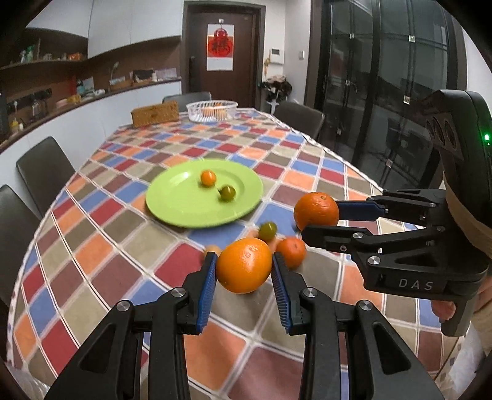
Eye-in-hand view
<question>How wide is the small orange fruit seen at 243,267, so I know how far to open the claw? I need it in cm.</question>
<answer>I'd say 3.7 cm.</answer>
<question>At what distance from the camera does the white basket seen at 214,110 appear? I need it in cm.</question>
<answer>Somewhere near 78.2 cm.</answer>
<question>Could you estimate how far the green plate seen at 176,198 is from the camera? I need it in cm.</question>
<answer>Approximately 33.8 cm.</answer>
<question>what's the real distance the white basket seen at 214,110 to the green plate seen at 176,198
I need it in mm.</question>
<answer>Somewhere around 622 mm.</answer>
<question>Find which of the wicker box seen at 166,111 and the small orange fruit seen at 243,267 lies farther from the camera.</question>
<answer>The wicker box is the more distant one.</answer>
